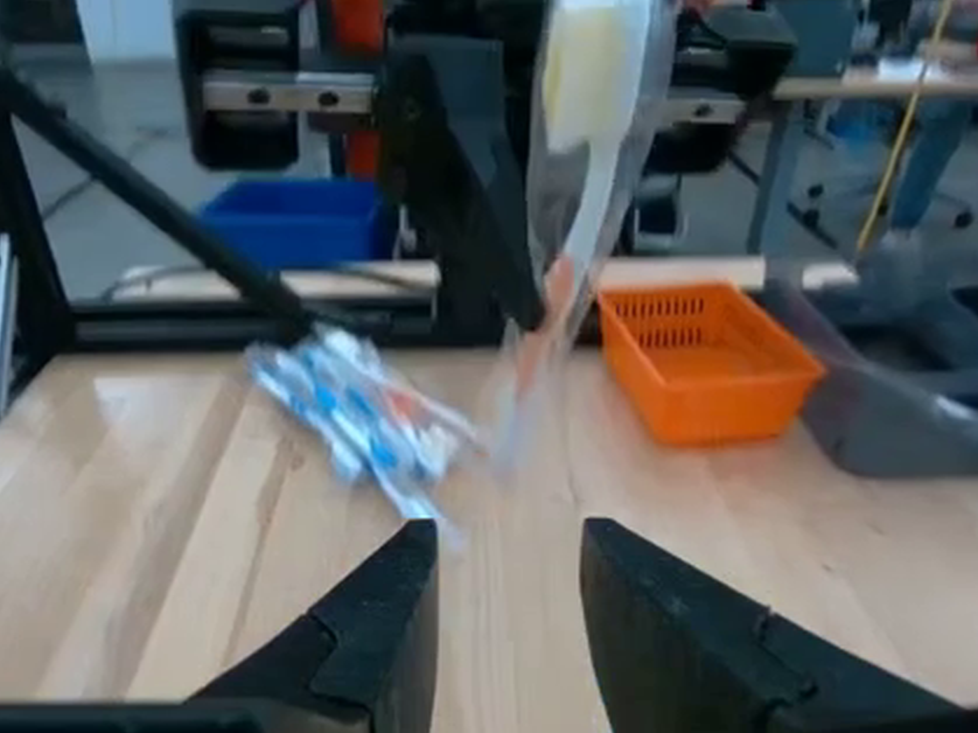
Give me the direct distance from the grey bin seen at (934, 405) to the orange basket seen at (734, 388).
About 114 mm
Does a 290 mm opening suffice to grasp the orange basket across its width?
Yep
Report the depth value at the grey bin seen at (934, 405).
About 450 mm
distance from camera to the orange basket?
About 481 mm
